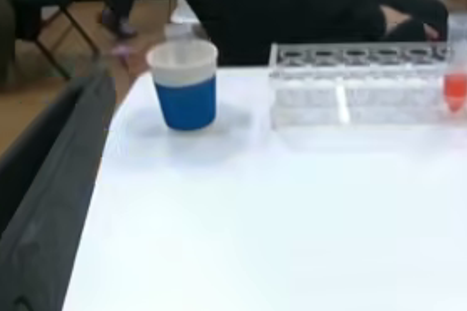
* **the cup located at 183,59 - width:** 6 centimeters
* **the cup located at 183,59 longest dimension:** 10 centimeters
